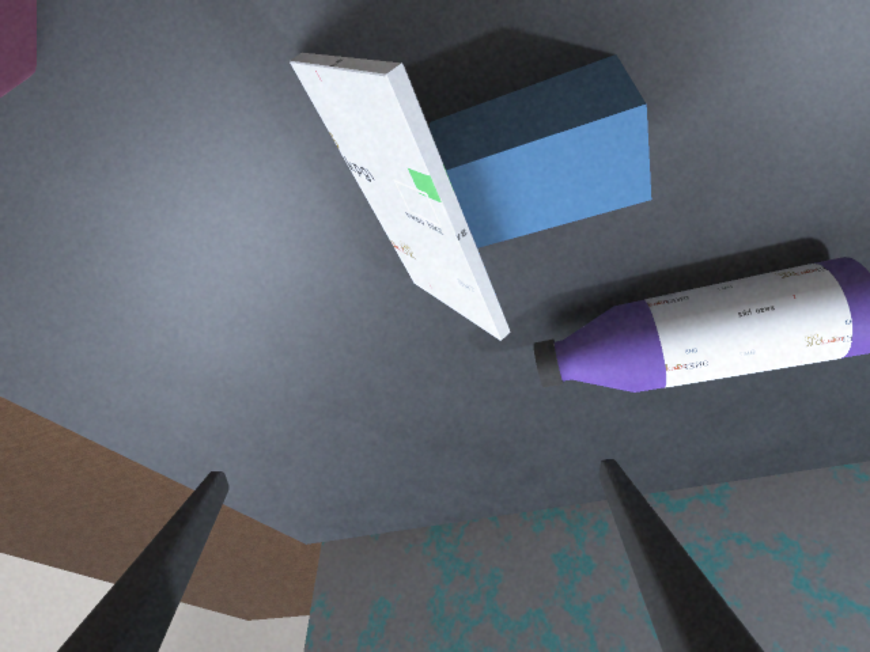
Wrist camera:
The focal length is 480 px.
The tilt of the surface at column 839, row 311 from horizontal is 50 deg.
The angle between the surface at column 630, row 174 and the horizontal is 0 deg.
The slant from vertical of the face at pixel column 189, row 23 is 90 deg.
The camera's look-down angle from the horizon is 41 deg.
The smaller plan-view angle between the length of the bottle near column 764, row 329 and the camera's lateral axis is 20 deg.
